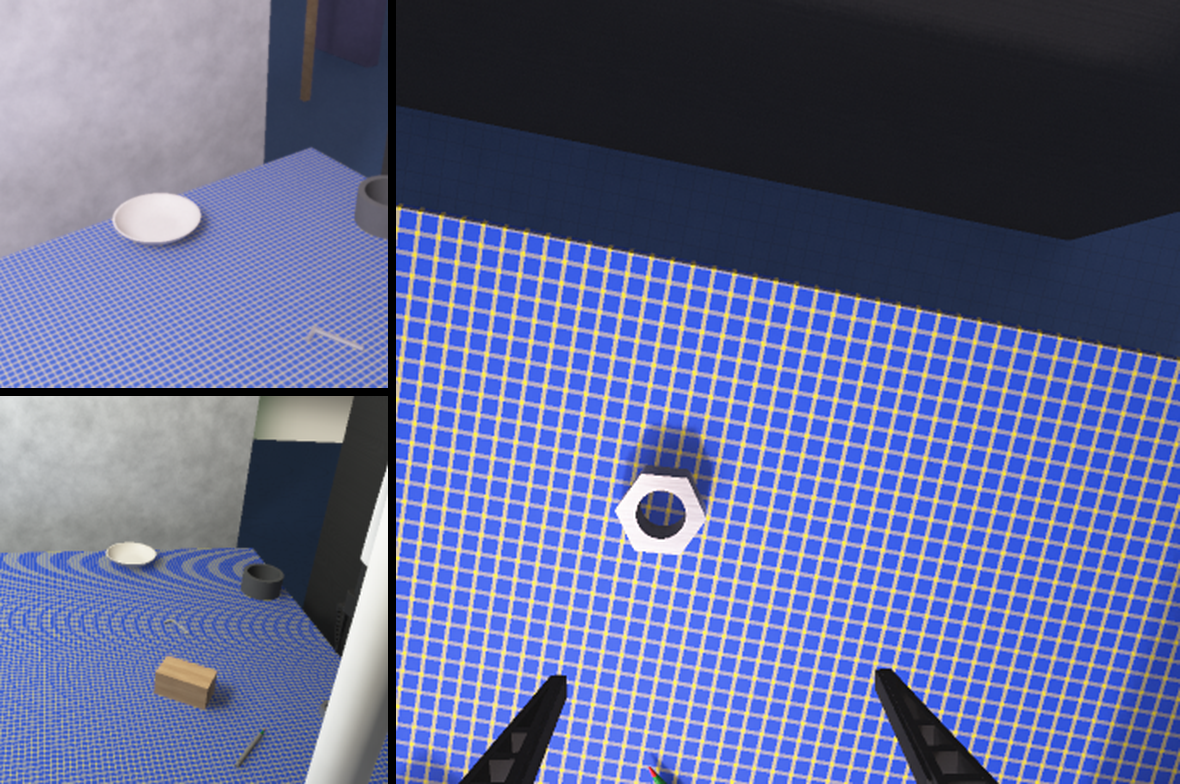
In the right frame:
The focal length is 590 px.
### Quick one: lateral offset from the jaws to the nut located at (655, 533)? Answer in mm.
Roughly 26 mm left.

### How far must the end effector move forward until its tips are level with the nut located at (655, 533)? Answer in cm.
Roughly 11.0 cm ahead of the tips.

